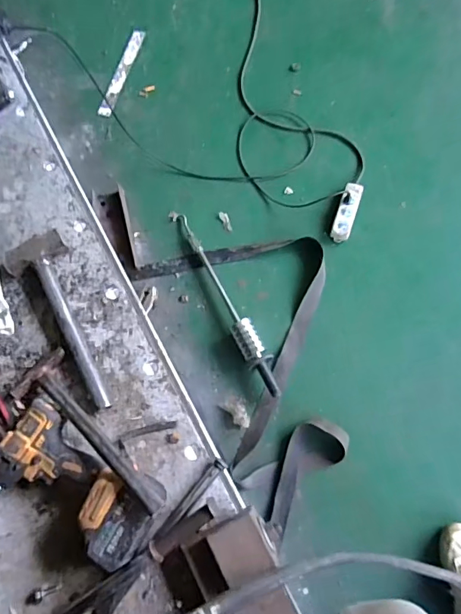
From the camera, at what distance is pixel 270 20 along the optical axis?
1.639 meters

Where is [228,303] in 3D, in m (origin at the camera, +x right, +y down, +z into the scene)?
(-0.006, -0.009, 1.281)

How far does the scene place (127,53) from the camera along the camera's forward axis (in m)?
1.630

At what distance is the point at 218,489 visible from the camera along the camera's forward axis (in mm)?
663

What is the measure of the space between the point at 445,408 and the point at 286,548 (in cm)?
52.7

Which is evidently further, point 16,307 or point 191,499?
point 16,307

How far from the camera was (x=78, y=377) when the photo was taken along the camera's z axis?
28.98 inches

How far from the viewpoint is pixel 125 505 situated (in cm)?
60.1

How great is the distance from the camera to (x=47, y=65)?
61.28 inches

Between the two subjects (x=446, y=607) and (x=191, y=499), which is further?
(x=446, y=607)

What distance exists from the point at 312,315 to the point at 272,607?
2.516 feet

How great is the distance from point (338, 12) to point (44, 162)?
4.354 ft

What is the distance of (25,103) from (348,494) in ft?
3.753

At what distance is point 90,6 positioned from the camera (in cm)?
173.5

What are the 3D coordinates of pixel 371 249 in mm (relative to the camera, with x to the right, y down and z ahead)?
(417, -169, 1336)

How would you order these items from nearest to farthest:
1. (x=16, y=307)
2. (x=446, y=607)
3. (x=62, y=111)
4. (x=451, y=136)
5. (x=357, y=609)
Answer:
1. (x=357, y=609)
2. (x=16, y=307)
3. (x=446, y=607)
4. (x=451, y=136)
5. (x=62, y=111)

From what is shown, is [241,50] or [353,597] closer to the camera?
[353,597]

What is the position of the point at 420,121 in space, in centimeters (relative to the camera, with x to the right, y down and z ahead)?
(58.3, -56.9, 138.6)

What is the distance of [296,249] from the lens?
1.306 metres

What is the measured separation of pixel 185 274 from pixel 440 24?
139.4 centimetres

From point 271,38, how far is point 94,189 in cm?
83.5

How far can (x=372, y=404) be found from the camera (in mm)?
1151

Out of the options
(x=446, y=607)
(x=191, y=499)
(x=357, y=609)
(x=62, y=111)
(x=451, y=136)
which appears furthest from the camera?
(x=62, y=111)
